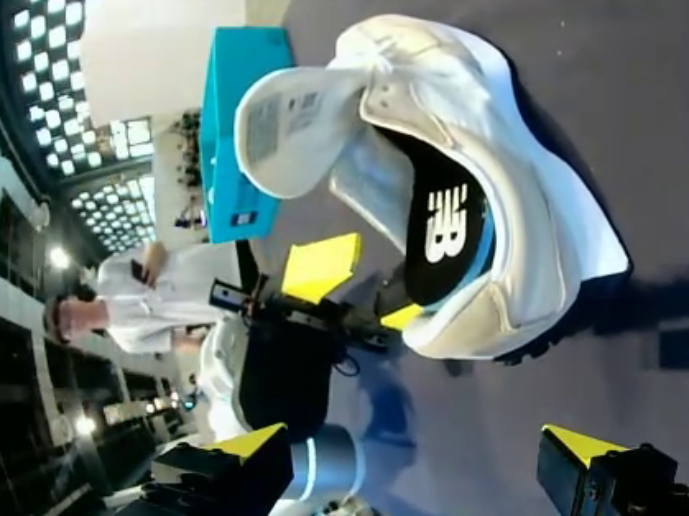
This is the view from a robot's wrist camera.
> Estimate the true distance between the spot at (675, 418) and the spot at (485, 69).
23.6 cm.
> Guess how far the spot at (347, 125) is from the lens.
17.9 cm.
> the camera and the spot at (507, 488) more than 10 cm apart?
Yep.
